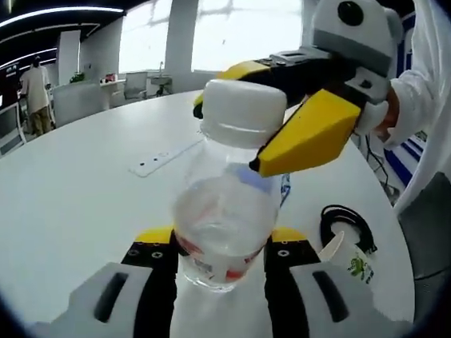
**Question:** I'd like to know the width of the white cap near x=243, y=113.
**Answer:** A grasp on the white cap near x=243, y=113 requires a jaw opening of about 3.0 cm.

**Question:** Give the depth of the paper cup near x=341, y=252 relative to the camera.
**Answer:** In camera coordinates, the paper cup near x=341, y=252 has a depth of 11.6 cm.

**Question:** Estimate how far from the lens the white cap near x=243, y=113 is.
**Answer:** Relative to the camera, the white cap near x=243, y=113 sits at a depth of 5.4 cm.

